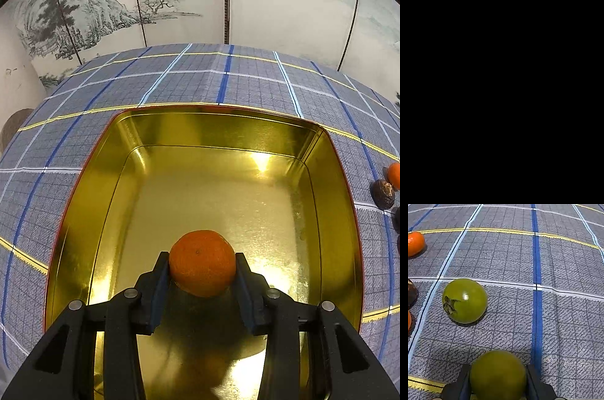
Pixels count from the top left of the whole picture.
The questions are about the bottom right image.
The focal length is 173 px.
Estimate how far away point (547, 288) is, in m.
0.167
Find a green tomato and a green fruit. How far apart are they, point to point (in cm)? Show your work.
Green tomato: pixel (465, 301), depth ≈ 12.4 cm
Green fruit: pixel (498, 378), depth ≈ 9.4 cm
Difference across the image ≈ 5.3 cm
Depth difference = 12.4 − 9.4 = 3.0 cm
Distance = √(difference across the image² + depth difference²) = √(5.3² + 3.0²) = 6.1 cm
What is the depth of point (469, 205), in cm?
28.3
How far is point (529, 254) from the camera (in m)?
0.195
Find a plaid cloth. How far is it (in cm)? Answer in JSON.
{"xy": [569, 270], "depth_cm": 18.4}
